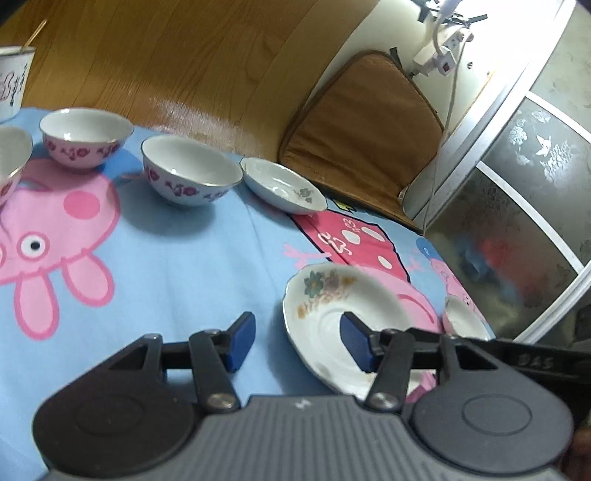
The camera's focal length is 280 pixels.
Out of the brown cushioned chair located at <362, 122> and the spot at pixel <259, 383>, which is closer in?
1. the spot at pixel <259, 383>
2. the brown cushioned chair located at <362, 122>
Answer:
1
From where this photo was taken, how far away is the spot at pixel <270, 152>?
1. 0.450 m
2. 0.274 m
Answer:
1
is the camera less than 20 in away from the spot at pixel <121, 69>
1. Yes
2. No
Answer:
1
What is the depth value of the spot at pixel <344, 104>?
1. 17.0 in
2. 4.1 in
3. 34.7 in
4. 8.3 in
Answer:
1
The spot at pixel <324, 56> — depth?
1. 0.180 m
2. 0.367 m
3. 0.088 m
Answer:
2
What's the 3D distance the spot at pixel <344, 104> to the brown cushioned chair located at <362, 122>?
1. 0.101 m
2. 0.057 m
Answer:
2
